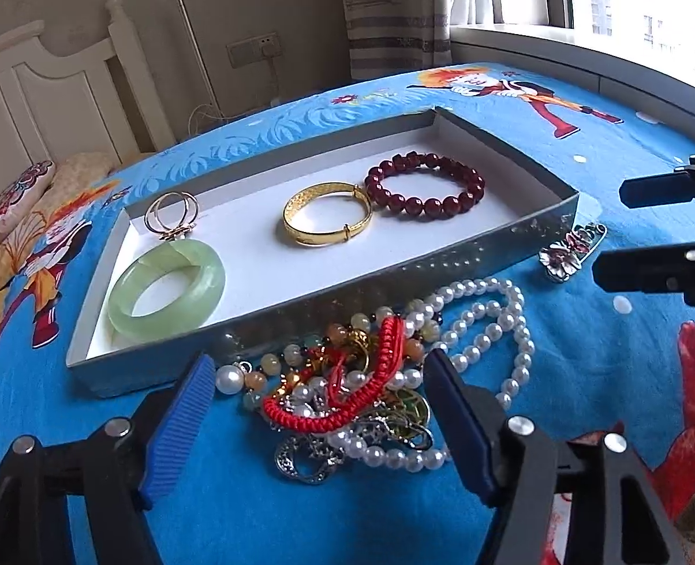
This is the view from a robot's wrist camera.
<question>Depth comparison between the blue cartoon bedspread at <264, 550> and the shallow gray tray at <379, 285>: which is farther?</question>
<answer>shallow gray tray</answer>
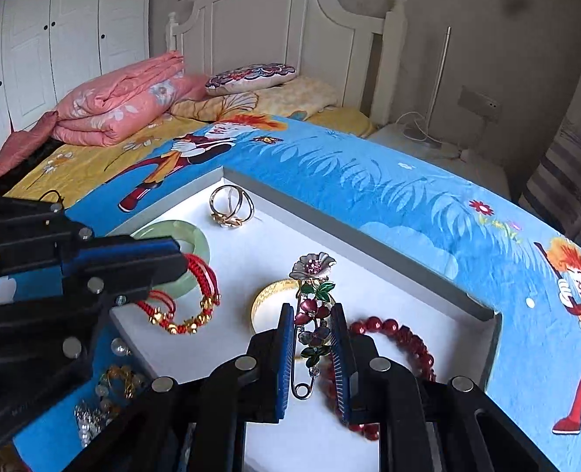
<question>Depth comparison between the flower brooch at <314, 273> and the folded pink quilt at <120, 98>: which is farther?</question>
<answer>folded pink quilt</answer>
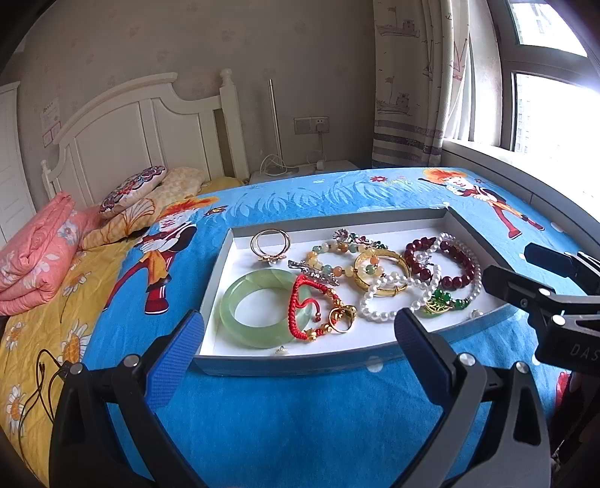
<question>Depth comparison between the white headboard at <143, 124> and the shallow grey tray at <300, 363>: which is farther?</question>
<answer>white headboard</answer>
